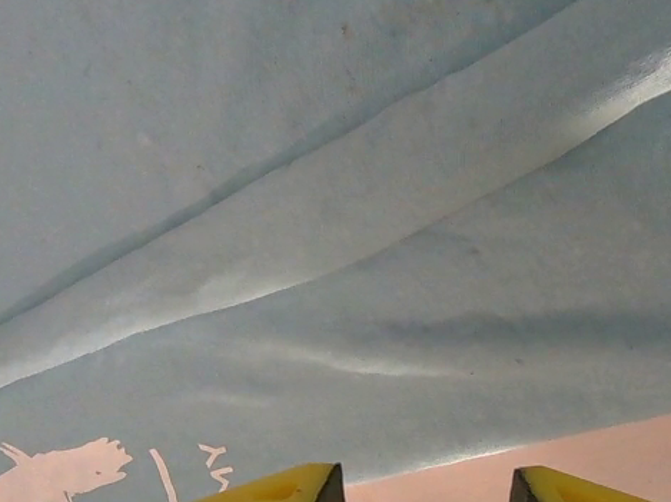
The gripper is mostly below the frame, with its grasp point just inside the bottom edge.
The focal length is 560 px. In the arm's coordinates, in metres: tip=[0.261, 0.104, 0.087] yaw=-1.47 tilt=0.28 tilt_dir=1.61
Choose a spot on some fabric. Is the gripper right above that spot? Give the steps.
Fabric: pixel (531, 251)
Going straight down, the gripper lands at: (499, 300)
Gap right in the picture ≈ 0.007 m
Gap up in the picture ≈ 0.015 m
Picture right, in the arm's axes = (cos(yaw), sin(yaw)) = (cos(-1.47), sin(-1.47)) = (0.101, -0.995)
Picture up, in the arm's axes = (-sin(yaw), cos(yaw)) = (0.995, 0.101)
Move = gap right × picture right + gap up × picture up = 0.007 × (0.101, -0.995) + 0.015 × (0.995, 0.101) = (0.016, -0.005) m
Goal = tip + move = (0.261, 0.104) + (0.016, -0.005) = (0.277, 0.099) m
Length of the move = √(0.016² + (-0.005)²) = 0.017 m
Lined up (within 0.02 m)? 0.017 < 0.02, so yes
